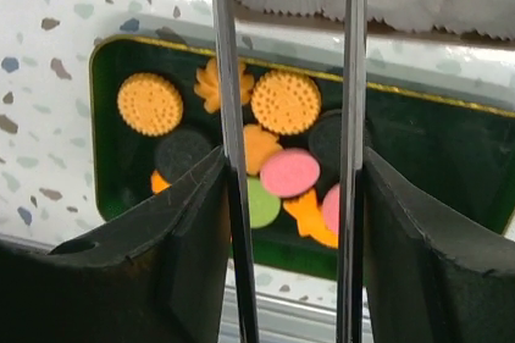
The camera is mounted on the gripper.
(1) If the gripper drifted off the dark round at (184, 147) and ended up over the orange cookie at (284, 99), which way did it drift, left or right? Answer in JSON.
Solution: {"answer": "right"}
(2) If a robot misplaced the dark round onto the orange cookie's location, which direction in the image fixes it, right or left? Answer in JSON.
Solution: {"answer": "left"}
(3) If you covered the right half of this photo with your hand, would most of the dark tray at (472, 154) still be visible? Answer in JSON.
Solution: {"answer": "no"}
